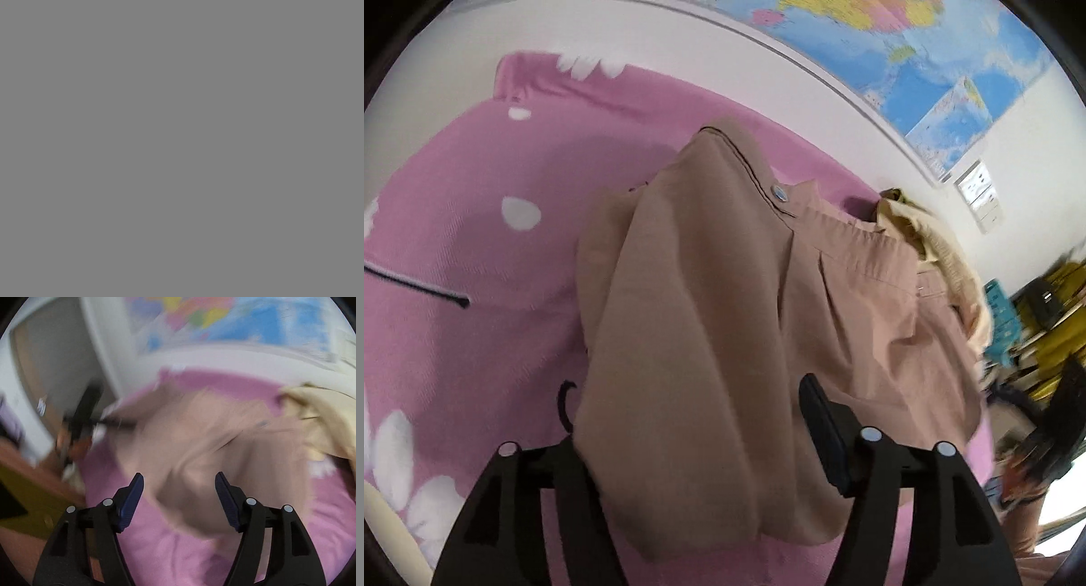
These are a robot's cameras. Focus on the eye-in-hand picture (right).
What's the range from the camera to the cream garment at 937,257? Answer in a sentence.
From the viewpoint of this photo, the cream garment at 937,257 is 330 mm away.
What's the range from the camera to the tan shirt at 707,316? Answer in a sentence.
From the viewpoint of this photo, the tan shirt at 707,316 is 113 mm away.
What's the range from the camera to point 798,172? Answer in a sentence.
From the viewpoint of this photo, point 798,172 is 351 mm away.
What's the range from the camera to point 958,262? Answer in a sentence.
From the viewpoint of this photo, point 958,262 is 307 mm away.
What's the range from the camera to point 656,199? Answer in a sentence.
From the viewpoint of this photo, point 656,199 is 124 mm away.
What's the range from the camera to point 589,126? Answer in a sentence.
From the viewpoint of this photo, point 589,126 is 207 mm away.
